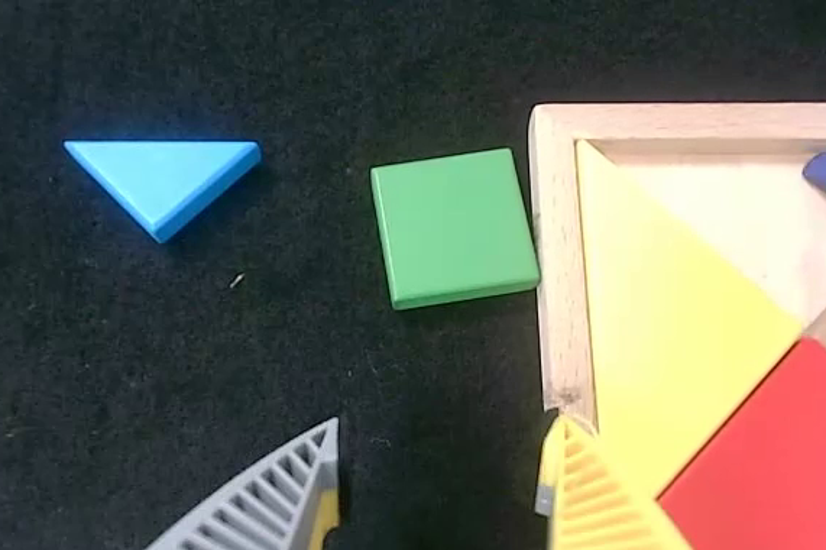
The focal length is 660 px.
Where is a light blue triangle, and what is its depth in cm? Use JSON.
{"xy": [167, 177], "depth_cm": 15.9}
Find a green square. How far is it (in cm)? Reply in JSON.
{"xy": [454, 226], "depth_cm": 15.5}
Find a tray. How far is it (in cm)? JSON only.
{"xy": [556, 261], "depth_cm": 15.7}
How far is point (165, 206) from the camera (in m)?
0.157
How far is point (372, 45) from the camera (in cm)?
17.7
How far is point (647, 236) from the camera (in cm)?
16.0
